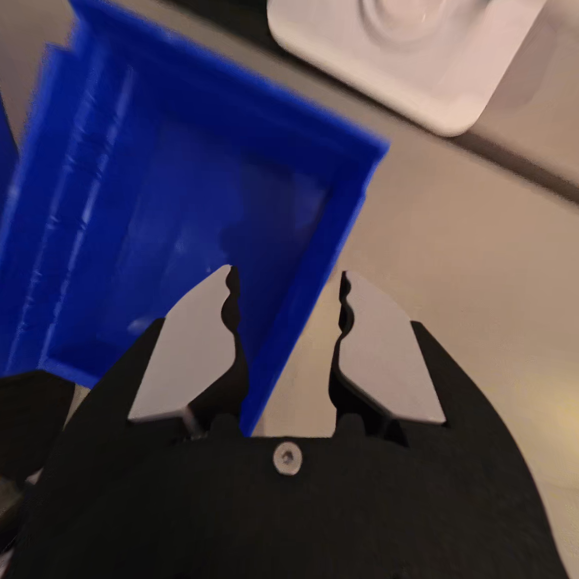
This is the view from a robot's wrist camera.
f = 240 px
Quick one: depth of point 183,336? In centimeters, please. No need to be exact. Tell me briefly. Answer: In camera coordinates, point 183,336 has a depth of 8 centimeters.
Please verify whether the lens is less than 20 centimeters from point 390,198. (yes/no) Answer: No.
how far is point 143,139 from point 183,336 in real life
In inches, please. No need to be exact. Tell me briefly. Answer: Between point 183,336 and point 143,139, the distance is 9 inches.
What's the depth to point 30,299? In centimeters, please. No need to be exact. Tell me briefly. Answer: Point 30,299 has a depth from the camera of 20 centimeters.
